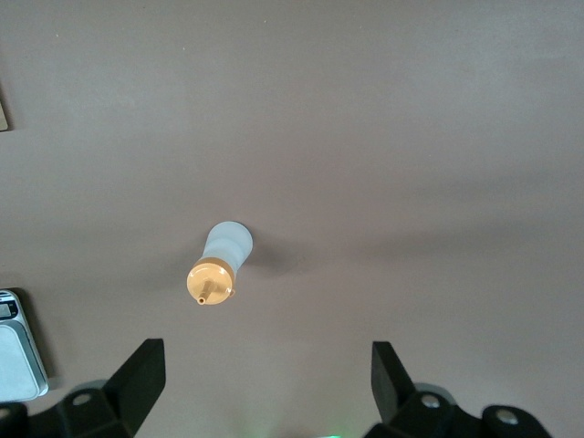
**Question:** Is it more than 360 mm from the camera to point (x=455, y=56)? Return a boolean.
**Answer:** True

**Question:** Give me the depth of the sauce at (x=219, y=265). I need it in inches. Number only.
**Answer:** 16.1

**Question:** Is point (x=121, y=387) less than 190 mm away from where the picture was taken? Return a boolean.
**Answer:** True

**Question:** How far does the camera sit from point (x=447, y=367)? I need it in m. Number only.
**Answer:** 0.618

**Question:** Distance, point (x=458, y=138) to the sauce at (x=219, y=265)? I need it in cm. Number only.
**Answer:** 38.7

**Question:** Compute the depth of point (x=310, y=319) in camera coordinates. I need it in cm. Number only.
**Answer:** 59.7

